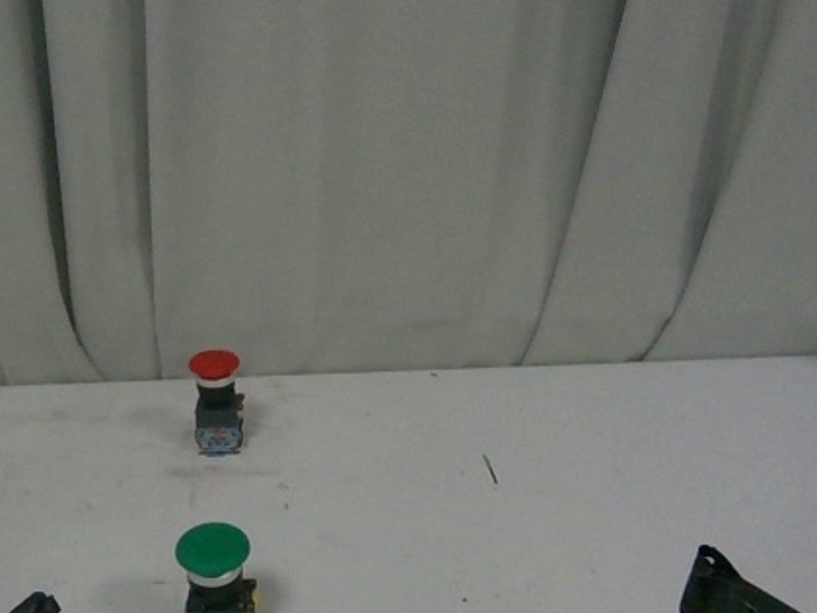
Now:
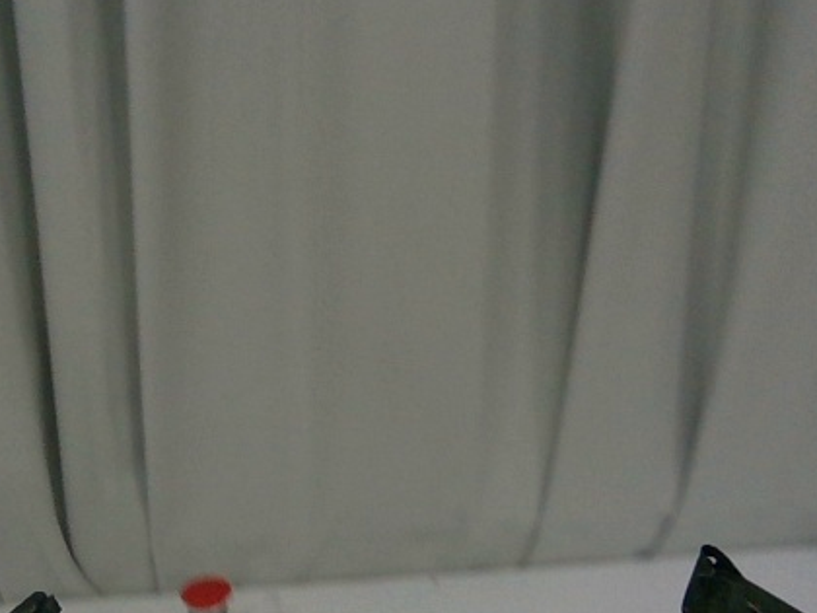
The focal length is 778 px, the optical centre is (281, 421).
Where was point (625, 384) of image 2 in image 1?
[642, 173]
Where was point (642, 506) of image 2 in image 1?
[643, 306]
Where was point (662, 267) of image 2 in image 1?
[696, 43]
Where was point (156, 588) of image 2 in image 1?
[159, 373]
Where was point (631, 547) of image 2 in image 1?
[626, 348]
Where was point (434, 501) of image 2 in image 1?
[440, 291]
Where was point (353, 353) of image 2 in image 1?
[369, 126]
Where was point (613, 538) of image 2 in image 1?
[611, 337]
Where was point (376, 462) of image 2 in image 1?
[385, 247]
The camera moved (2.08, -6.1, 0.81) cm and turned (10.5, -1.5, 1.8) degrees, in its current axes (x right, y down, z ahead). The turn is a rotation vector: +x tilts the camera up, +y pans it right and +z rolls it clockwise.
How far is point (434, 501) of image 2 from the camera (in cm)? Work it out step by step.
Same point in image 1: (440, 291)
Lens distortion: small
With the camera's turn undone = (440, 291) rotated by (-10.5, 1.5, -1.8) degrees = (457, 429)
Disparity in y = 429 - 501 = -72 px
Pixels from centre = 429 - 421 = 8 px
Depth = (focal length × move down - pixels from centre × move ahead) / disparity = (778 × (-6.1) - 8 × 0.81) / (-72) = (-4745.8 - 6.48) / (-72) = -4752.28 / (-72) = 66.0 cm
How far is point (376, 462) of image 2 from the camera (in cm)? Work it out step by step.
Same point in image 1: (385, 247)
Lens distortion: small
With the camera's turn undone = (385, 247) rotated by (-10.5, 1.5, -1.8) degrees = (400, 389)
Disparity in y = 389 - 462 = -73 px
Pixels from centre = 389 - 421 = -32 px
Depth = (focal length × move down - pixels from centre × move ahead) / disparity = (778 × (-6.1) - (-32) × 0.81) / (-73) = (-4745.8 - (-25.92)) / (-73) = -4719.88 / (-73) = 64.7 cm
